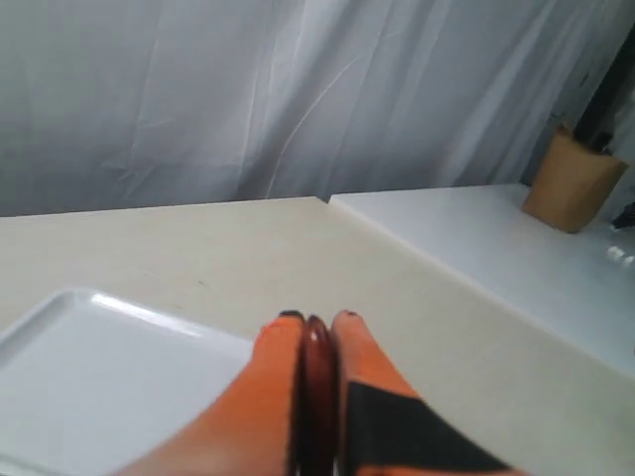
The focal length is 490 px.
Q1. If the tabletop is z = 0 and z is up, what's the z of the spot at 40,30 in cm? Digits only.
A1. 17.9

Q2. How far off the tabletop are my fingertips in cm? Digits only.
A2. 22.4

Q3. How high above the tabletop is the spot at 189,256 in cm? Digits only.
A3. 0.0

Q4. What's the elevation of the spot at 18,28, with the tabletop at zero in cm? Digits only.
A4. 17.7

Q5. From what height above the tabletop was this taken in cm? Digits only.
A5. 29.2

